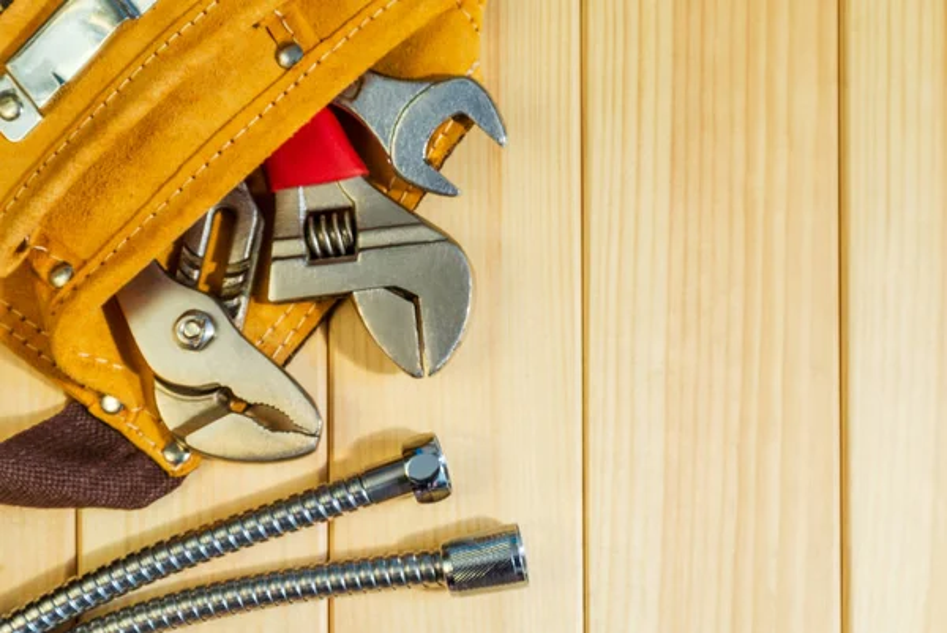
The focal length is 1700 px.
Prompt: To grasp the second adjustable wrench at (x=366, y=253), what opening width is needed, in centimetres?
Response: 6.0 cm

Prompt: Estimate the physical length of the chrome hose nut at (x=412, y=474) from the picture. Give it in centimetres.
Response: 3.2 cm

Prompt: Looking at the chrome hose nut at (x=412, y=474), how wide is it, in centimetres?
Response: 2.2 cm

